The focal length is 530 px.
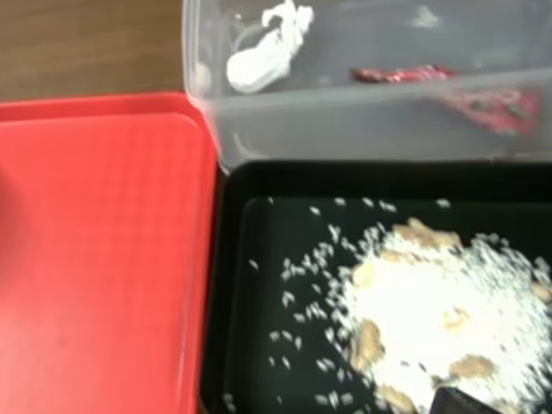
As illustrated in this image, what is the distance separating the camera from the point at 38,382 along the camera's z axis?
363 millimetres

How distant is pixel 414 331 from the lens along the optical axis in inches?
14.45

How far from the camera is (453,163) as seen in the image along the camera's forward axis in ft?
1.28

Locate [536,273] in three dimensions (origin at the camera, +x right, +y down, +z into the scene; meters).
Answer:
(0.168, 0.044, 0.385)

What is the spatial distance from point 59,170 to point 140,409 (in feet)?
0.72

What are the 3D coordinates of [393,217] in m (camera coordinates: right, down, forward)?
(0.082, 0.008, 0.407)

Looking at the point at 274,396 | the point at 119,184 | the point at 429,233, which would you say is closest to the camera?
the point at 274,396

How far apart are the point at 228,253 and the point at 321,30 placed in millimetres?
227

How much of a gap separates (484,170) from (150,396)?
276 mm

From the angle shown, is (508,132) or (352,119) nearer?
(352,119)

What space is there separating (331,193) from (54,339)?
23.8 centimetres

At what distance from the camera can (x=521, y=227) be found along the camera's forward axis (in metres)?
0.40

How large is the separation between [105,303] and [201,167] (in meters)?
0.14

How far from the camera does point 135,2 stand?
535 millimetres

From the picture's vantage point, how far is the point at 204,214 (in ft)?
1.34

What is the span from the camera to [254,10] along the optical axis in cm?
48.5

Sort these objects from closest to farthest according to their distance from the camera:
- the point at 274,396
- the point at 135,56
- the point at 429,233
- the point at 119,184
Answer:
the point at 274,396 → the point at 429,233 → the point at 119,184 → the point at 135,56

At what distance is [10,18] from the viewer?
54.2 cm

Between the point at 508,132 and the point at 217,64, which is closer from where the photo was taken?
the point at 508,132

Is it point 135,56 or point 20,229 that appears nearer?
point 20,229

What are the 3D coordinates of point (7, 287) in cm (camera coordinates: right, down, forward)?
(-21.8, 6.6, 39.7)

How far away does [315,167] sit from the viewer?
39.5 cm
